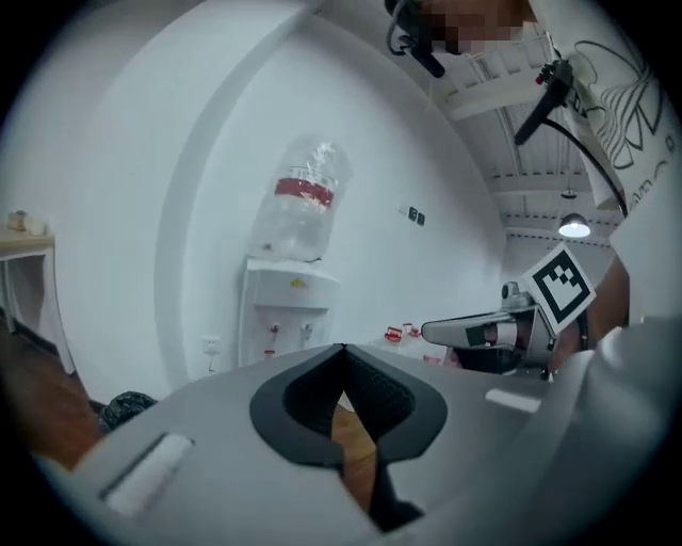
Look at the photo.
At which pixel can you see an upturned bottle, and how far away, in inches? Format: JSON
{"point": [303, 203], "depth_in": 18}
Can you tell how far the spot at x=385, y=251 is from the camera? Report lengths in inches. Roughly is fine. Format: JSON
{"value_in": 41}
